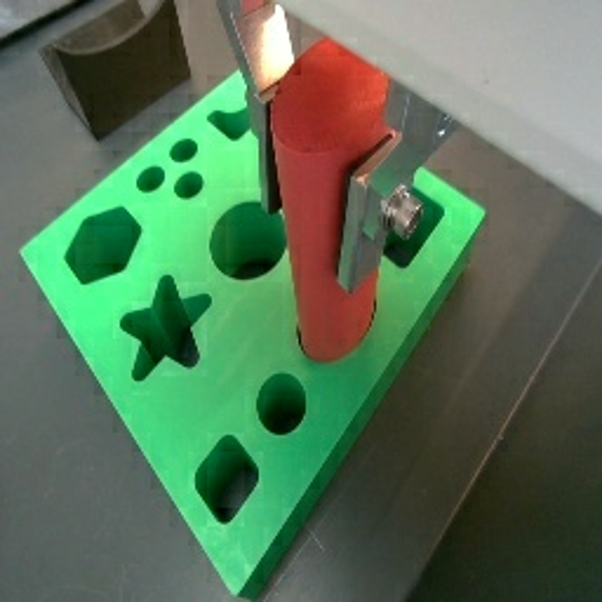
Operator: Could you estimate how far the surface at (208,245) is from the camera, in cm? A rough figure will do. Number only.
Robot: 25
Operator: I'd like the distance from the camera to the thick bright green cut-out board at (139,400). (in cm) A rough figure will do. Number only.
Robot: 20
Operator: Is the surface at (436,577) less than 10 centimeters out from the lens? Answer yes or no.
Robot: No
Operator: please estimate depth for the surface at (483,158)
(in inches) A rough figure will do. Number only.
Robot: 13
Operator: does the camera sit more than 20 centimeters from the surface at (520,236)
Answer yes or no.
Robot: Yes
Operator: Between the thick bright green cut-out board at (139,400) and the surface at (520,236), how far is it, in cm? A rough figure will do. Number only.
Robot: 30
